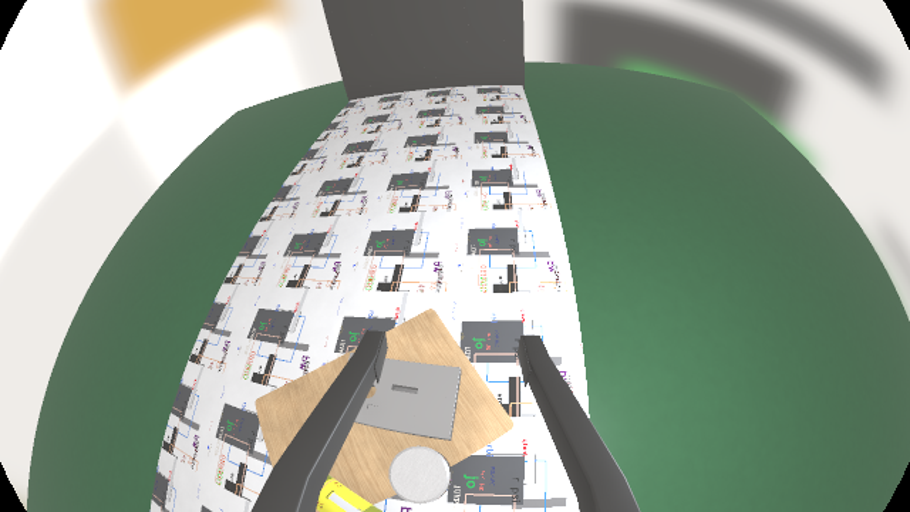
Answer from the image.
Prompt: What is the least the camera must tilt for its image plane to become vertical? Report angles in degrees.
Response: 49 deg

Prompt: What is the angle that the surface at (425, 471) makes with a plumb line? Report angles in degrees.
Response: 90 deg

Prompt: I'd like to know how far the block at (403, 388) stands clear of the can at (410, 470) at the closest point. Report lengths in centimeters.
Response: 1.7 cm

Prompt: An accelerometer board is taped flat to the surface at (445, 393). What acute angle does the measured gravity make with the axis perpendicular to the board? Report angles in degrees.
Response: 0 deg

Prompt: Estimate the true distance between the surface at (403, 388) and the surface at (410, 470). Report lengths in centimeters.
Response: 13.5 cm

